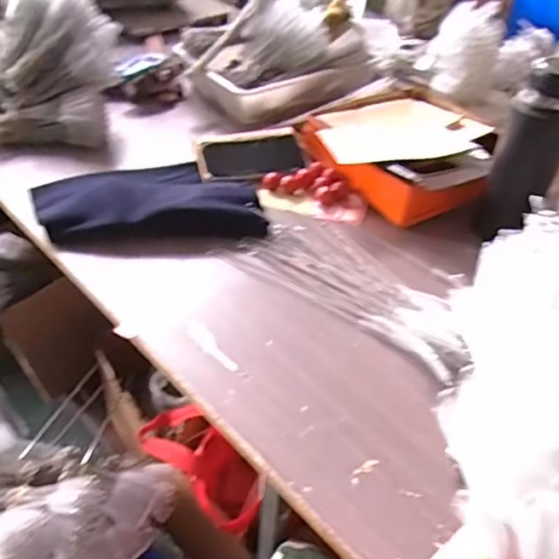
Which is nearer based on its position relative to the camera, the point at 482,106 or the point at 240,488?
the point at 240,488

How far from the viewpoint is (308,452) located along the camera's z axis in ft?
1.728

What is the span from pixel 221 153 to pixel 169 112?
0.744ft

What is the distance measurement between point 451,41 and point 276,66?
0.298 meters

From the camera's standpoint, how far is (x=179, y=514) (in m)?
0.899

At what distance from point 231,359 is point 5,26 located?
0.751 m

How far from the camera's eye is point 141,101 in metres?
1.000

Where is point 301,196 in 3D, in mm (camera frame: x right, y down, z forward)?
(31, -120, 820)

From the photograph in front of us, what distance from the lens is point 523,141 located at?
68.7 cm

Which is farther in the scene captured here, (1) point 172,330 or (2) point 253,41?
(2) point 253,41

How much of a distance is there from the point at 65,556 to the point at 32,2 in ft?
2.599

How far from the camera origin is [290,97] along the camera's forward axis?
946 millimetres

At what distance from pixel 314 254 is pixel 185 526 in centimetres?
50.4

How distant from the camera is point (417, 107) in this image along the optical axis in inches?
36.58

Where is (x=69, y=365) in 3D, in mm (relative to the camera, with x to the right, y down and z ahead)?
(-420, 171, 1135)

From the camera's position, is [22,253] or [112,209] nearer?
[112,209]

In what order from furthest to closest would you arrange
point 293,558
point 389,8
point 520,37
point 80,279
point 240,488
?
point 389,8, point 520,37, point 240,488, point 80,279, point 293,558

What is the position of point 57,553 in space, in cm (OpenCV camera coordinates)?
(-29.8, 36.7, 76.2)

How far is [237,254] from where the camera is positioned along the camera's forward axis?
721 millimetres

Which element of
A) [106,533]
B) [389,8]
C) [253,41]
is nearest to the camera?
[106,533]

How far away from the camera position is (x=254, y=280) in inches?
27.09

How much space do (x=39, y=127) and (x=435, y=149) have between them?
581 mm

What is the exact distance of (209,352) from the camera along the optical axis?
60.9 cm
